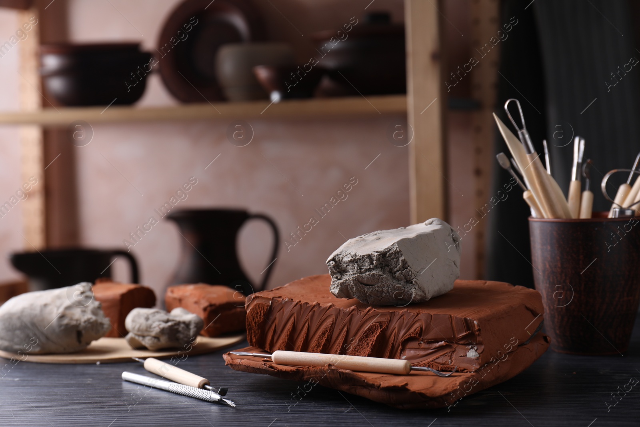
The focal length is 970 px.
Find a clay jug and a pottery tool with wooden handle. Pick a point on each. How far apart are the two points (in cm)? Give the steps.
Clay jug: at (216, 248), depth ≈ 117.5 cm
Pottery tool with wooden handle: at (344, 361), depth ≈ 78.8 cm
Gap across the image ≈ 16.4 cm
Depth gap = 117.5 - 78.8 = 38.7 cm
Total distance = √(gap across the image² + depth gap²) = √(16.4² + 38.7²) = 42.0 cm
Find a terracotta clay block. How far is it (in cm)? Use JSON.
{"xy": [398, 333], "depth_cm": 80.1}
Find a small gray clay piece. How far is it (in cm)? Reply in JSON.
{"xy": [397, 264], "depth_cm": 80.5}
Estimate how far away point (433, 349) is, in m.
0.790
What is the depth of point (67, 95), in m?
1.275
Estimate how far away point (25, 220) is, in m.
1.520
